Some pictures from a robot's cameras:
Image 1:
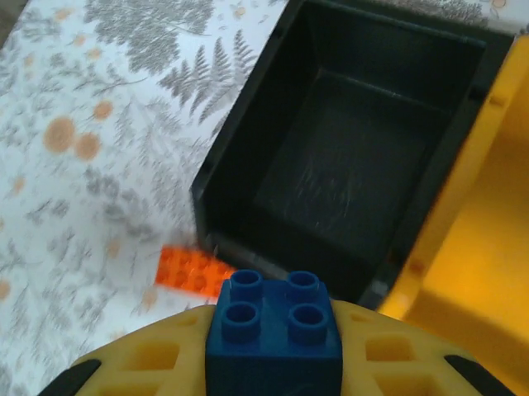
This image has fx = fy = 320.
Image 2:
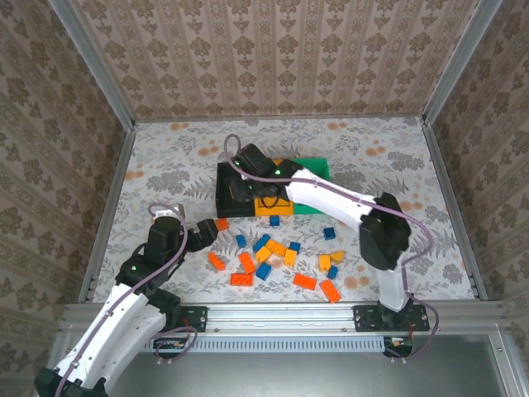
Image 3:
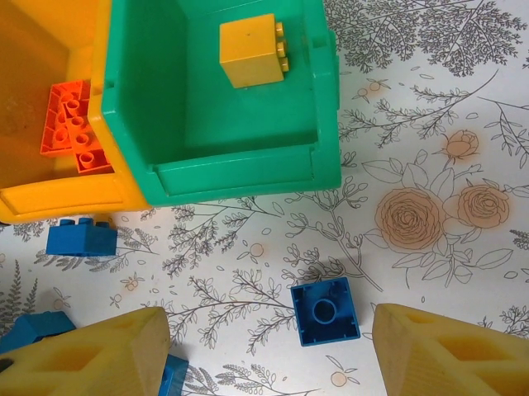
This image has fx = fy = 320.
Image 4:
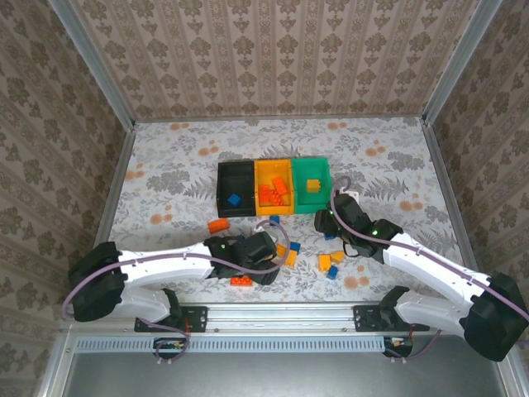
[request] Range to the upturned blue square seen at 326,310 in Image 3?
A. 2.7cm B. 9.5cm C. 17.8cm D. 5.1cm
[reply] C. 17.8cm
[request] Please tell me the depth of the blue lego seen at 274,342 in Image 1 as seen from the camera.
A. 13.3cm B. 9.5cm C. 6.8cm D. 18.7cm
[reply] C. 6.8cm
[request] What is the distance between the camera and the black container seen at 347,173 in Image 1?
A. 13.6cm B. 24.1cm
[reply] B. 24.1cm
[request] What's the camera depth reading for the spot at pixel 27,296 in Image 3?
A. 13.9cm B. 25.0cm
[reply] B. 25.0cm
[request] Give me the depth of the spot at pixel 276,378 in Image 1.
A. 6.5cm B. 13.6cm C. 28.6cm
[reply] A. 6.5cm
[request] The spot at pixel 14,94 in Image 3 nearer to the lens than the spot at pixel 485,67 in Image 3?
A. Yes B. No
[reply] B. No
